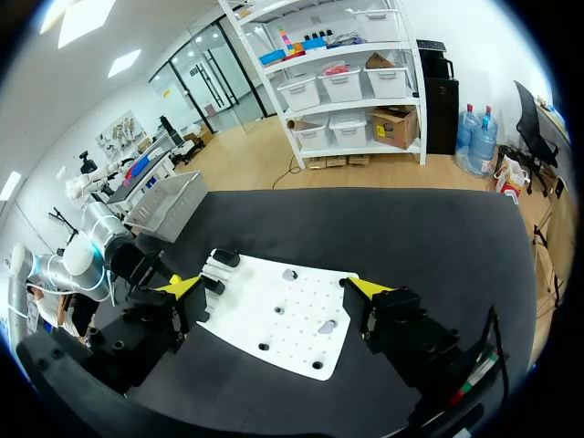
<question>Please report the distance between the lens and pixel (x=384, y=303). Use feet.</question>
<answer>0.2</answer>
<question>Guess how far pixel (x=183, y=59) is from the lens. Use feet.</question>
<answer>9.0</answer>
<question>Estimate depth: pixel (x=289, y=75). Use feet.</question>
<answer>5.1</answer>
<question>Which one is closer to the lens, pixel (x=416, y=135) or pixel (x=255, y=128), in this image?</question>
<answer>pixel (x=416, y=135)</answer>
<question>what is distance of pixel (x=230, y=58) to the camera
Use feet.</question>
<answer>8.5</answer>
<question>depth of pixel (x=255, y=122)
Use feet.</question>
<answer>11.4</answer>
